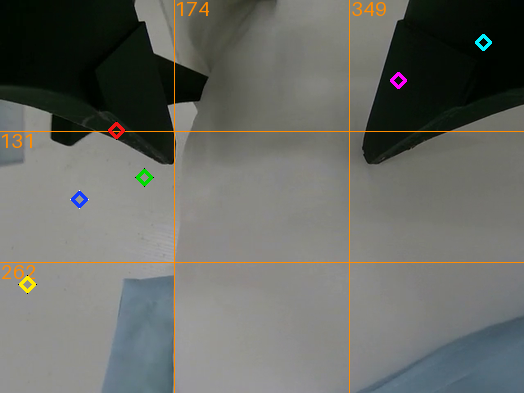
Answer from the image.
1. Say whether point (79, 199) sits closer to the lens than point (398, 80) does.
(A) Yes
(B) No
B
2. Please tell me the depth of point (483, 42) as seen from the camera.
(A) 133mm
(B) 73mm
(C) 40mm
B
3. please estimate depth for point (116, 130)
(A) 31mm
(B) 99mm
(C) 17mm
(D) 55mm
B
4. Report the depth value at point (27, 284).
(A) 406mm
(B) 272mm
A
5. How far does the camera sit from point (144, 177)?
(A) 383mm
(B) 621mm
A
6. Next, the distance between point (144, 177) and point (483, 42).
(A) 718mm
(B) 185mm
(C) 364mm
C
